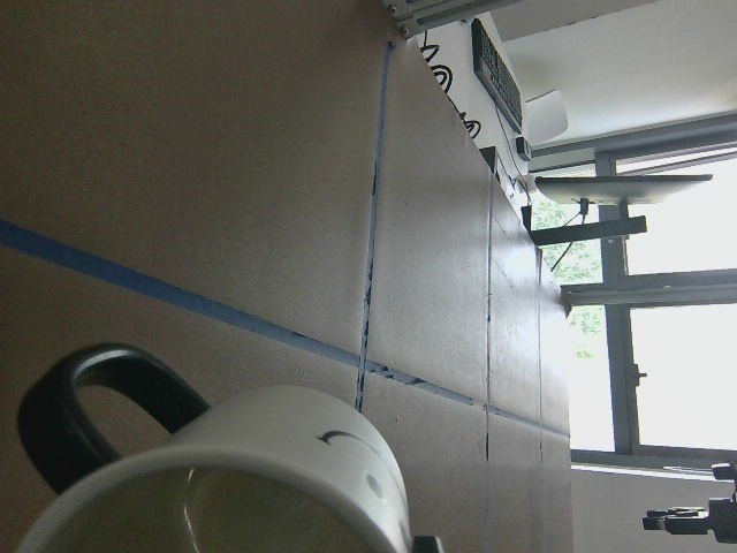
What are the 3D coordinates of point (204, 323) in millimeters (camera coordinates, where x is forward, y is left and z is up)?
(310, 95, -25)

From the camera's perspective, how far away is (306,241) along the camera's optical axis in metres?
0.41

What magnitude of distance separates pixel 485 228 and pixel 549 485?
25.79 inches

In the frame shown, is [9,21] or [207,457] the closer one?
[207,457]

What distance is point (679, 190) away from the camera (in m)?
1.10

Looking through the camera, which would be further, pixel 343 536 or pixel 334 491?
pixel 343 536

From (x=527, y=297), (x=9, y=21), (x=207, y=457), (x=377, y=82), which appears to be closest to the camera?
(x=207, y=457)

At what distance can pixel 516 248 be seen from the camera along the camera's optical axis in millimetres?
1056

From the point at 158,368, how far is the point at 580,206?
125.6 centimetres

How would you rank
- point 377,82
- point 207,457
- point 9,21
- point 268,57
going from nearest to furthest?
1. point 207,457
2. point 9,21
3. point 268,57
4. point 377,82

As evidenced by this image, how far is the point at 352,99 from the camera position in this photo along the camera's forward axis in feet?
1.61

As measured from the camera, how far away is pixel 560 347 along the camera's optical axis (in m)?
1.45

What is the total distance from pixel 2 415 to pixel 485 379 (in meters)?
0.68

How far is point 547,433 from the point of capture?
120.9 centimetres

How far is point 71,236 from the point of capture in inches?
9.53

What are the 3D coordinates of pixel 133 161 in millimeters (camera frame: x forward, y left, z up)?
(275, 121, 60)

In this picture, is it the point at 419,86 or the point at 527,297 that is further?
the point at 527,297

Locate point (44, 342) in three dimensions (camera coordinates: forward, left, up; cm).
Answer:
(22.8, 13.8, -2.7)

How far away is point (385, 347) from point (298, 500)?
1.159 ft

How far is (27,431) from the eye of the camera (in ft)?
0.38

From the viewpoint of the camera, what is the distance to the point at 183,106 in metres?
0.31

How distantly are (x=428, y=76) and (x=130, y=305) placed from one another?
528 mm

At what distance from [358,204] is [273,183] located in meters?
0.12
